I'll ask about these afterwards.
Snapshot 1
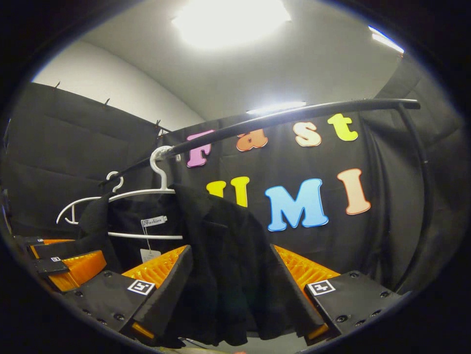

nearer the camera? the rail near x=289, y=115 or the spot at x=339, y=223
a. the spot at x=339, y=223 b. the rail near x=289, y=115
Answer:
b
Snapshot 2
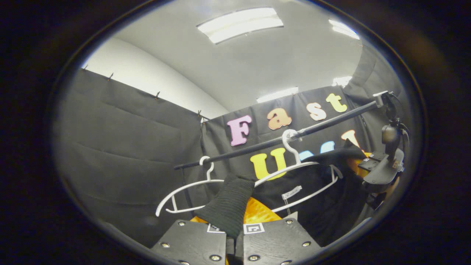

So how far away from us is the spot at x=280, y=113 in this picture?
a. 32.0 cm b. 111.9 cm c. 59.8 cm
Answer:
b
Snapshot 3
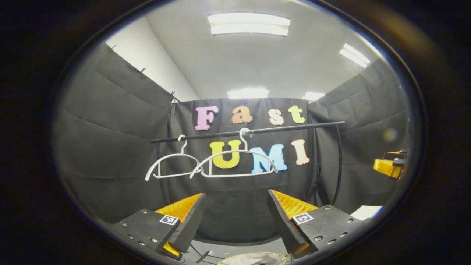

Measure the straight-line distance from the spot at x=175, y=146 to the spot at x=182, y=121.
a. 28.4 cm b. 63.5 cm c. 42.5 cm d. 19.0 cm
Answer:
a
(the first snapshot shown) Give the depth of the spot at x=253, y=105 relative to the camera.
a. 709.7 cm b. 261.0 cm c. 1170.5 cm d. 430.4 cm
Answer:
b
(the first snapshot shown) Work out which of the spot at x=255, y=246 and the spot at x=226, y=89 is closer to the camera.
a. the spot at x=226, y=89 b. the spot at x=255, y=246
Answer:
b
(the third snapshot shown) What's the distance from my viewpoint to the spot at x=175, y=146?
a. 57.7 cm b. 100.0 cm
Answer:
b
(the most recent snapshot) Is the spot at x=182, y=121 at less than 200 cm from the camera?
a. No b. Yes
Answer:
b
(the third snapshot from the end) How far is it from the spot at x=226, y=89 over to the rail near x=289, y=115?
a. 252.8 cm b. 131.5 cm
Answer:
a
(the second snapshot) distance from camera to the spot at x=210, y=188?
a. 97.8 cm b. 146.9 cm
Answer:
a
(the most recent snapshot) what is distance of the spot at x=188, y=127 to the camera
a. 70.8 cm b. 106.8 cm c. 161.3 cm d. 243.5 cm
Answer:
b
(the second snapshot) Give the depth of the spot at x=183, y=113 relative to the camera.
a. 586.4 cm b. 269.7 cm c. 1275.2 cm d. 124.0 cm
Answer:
d
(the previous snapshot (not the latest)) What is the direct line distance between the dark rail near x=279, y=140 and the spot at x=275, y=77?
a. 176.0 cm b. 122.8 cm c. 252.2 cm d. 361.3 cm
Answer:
c
